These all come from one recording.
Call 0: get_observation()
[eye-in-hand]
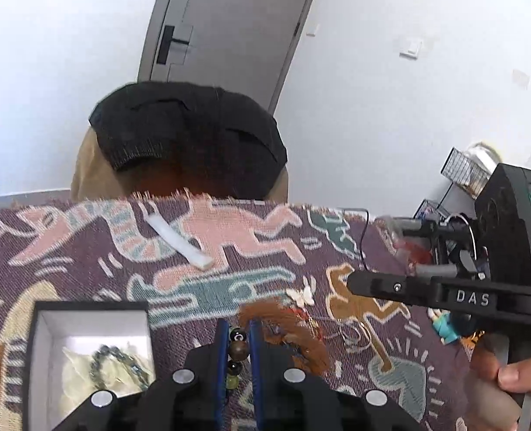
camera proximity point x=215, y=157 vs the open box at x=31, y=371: the open box at x=31, y=371
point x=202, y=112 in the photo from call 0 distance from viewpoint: 572 millimeters
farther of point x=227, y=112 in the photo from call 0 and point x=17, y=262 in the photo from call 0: point x=227, y=112 in the photo from call 0
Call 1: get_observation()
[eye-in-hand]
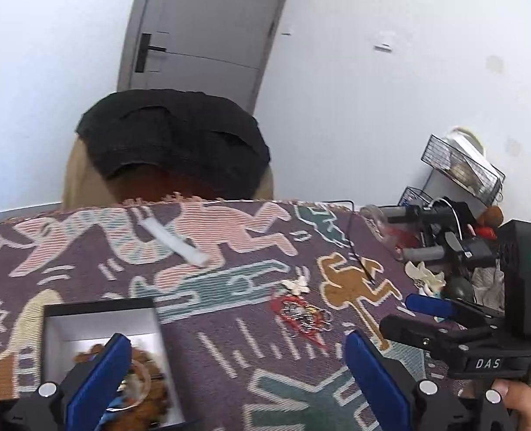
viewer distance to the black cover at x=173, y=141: 566 millimeters
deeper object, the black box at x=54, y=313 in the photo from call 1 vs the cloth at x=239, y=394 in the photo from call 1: the cloth
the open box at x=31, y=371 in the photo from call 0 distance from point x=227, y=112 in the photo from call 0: 617 millimeters
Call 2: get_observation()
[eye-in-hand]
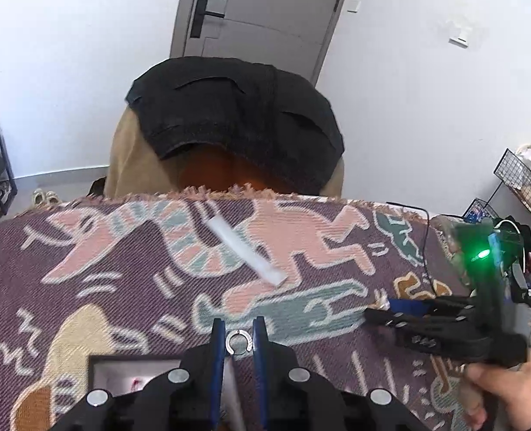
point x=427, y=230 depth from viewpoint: 506 millimeters
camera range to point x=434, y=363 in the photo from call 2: 265 millimeters
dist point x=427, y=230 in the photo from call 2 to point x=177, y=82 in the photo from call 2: 578 millimeters
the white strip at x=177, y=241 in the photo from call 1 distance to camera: 360 millimeters
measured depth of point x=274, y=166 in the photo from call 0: 652 millimeters
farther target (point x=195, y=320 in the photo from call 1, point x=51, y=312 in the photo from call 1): point x=195, y=320 in the photo from call 1
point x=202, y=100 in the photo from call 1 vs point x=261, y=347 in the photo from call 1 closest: point x=261, y=347 in the photo from call 1
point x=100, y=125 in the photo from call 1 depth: 453 millimeters
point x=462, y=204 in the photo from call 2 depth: 794 millimeters
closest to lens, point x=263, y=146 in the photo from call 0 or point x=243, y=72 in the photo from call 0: point x=263, y=146 in the photo from call 0
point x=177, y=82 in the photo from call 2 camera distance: 437 millimeters
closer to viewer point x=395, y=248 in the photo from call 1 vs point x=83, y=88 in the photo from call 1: point x=395, y=248 in the photo from call 1
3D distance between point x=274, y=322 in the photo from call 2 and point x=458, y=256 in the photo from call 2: 462 millimeters
